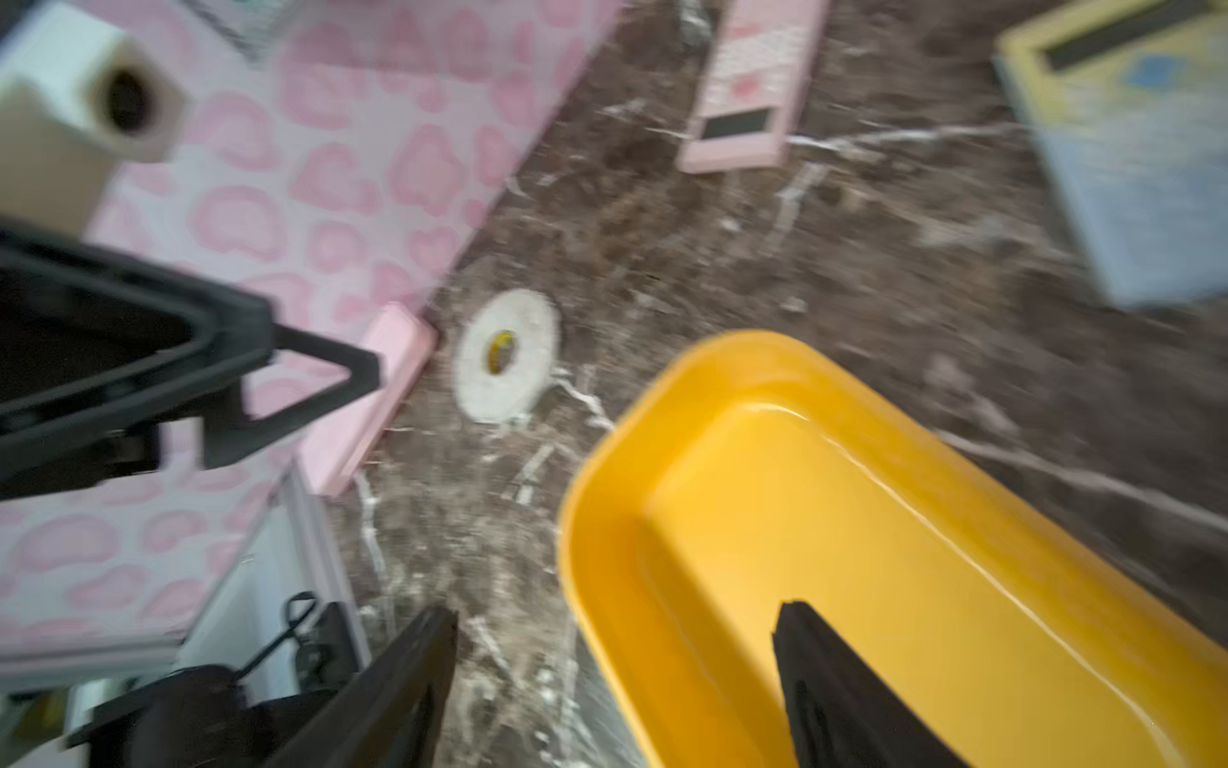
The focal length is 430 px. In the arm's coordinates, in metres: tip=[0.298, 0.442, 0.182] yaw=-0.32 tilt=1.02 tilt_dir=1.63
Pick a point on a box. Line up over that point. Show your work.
Box: pixel (865, 532)
Spot straight below the gripper: (775, 619)
Gap right in the image: about 0.049 m
Gap up in the image: about 0.038 m
Image right, in the arm's axes = (cos(yaw), sin(yaw)) = (cos(-0.32), sin(-0.32)) = (0.949, -0.315)
Image up, in the arm's axes = (-sin(yaw), cos(yaw)) = (0.315, 0.949)
Move = gap right * image right + gap up * image up = 0.049 * (0.949, -0.315) + 0.038 * (0.315, 0.949) = (0.058, 0.021) m
Goal = tip + move = (0.298, 0.442) + (0.058, 0.021) = (0.356, 0.463) m
Length of the move = sqrt(0.058^2 + 0.021^2) = 0.062 m
Lined up to begin with (within 0.02 m)? 0.062 >= 0.02, so no
